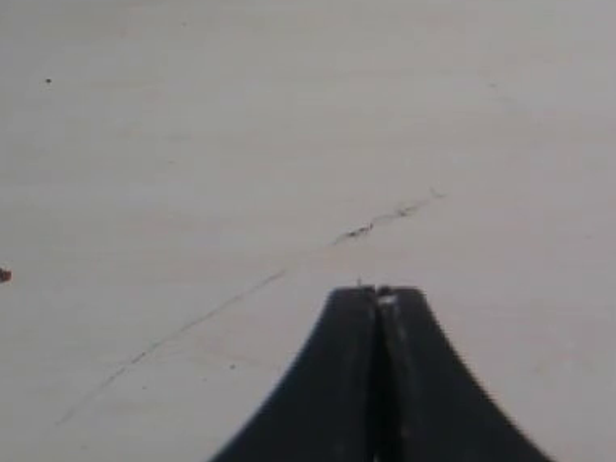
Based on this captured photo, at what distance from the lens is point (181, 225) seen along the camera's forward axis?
15.72 inches

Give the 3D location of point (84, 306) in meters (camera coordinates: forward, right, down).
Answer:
(0.365, -0.097, 0.032)

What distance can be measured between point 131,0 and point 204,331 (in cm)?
33.8

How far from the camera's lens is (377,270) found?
364 mm

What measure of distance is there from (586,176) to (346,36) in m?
0.204

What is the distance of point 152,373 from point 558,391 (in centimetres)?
15.9

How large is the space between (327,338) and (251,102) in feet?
1.278

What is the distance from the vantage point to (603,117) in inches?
17.24

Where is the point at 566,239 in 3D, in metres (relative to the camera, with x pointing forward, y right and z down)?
(0.368, 0.121, 0.004)

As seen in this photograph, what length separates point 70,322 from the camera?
0.358 m

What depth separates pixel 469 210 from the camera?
387 mm

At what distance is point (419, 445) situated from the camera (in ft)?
0.257

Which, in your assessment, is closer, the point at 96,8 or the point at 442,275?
the point at 442,275

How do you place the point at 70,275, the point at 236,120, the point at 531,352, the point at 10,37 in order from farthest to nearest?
1. the point at 10,37
2. the point at 236,120
3. the point at 70,275
4. the point at 531,352

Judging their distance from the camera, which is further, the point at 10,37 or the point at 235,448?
the point at 10,37

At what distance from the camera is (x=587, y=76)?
0.470 m

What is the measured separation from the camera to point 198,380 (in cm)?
33.0

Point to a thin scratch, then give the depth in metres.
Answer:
[383,220], 0.388 metres
